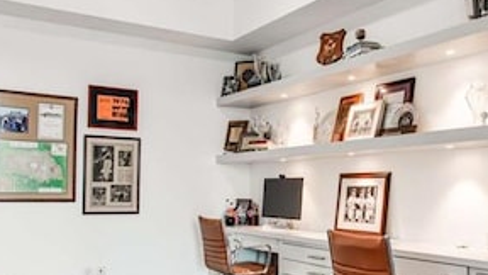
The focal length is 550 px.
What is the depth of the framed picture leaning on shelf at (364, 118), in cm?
400.4
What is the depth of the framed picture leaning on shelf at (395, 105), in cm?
379.5
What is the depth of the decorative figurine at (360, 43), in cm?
383.8
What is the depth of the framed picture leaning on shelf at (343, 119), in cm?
425.4
